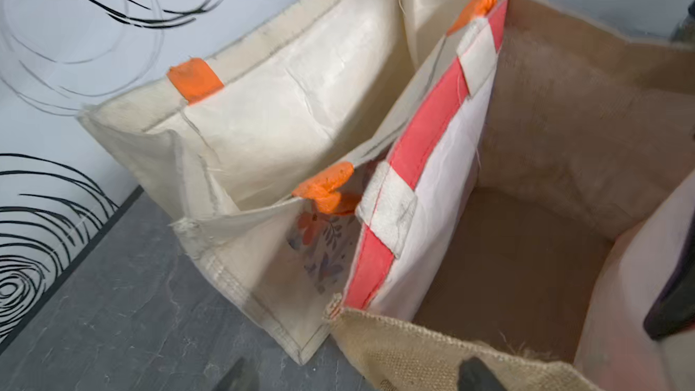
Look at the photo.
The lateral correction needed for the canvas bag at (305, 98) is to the left.
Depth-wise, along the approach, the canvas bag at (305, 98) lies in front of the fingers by 28.5 cm.
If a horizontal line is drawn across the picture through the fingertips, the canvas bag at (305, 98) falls above it.
